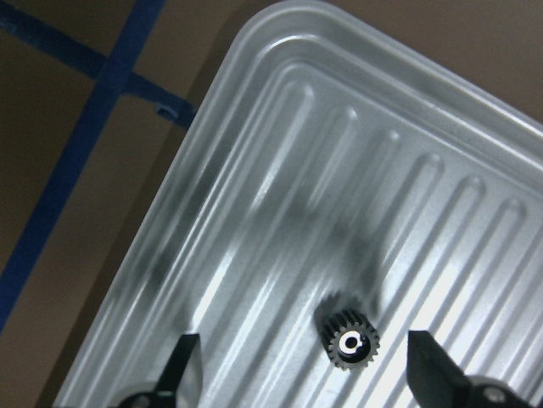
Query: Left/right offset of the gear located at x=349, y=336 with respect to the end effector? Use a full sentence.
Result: The off-center distance of the gear located at x=349, y=336 from the gripper centerline is 1.8 cm to the right.
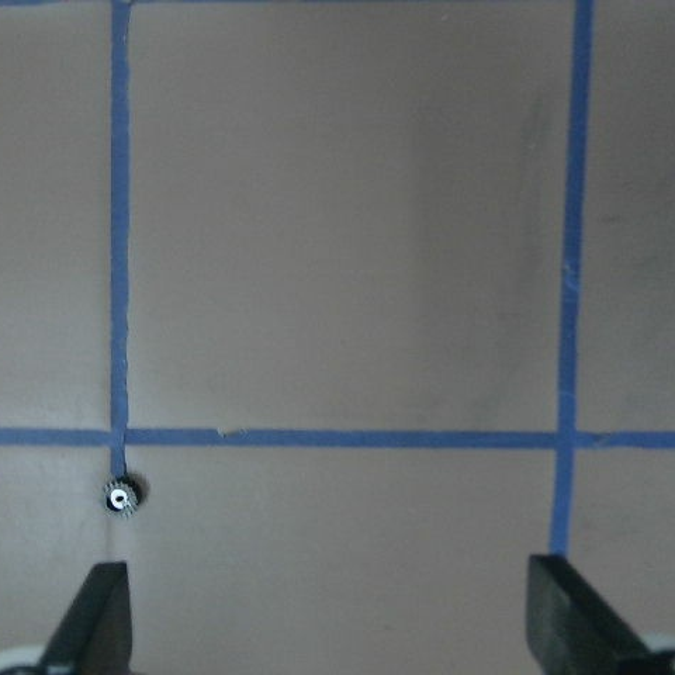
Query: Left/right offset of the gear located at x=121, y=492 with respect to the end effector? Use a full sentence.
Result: The off-center distance of the gear located at x=121, y=492 from the gripper centerline is 9.8 cm to the left.
